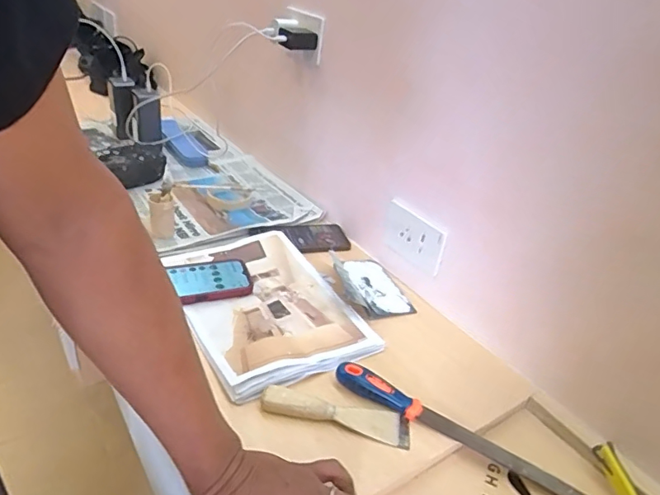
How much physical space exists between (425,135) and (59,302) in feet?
1.780

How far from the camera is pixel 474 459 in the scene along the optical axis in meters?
0.543

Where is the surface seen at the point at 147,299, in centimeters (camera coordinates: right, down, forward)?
(-13.5, 3.8, 36.3)

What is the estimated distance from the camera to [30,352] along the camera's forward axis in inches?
62.76

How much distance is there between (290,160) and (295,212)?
0.452ft

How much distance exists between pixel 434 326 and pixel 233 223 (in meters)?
0.396

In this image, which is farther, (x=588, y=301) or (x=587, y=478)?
(x=588, y=301)

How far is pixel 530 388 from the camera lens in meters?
0.609

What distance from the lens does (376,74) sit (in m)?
0.775

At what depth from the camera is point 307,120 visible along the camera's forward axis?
0.956 meters

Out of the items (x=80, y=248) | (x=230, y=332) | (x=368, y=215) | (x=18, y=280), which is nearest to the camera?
(x=80, y=248)

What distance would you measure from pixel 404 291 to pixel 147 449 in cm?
43.9

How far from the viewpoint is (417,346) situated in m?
0.671

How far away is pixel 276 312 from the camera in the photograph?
68.0 cm

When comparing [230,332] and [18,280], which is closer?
[230,332]

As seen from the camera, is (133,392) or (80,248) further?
(133,392)

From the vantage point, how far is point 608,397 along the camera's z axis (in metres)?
0.623

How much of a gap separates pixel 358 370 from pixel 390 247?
0.268m

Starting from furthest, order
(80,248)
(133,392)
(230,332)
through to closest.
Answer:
(230,332) → (133,392) → (80,248)

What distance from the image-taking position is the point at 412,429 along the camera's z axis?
546 mm

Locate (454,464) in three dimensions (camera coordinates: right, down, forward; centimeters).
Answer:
(13.6, 23.8, 53.7)

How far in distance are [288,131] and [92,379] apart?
44.85 inches

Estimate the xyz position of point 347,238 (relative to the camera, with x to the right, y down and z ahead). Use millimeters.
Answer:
(32, -17, 878)
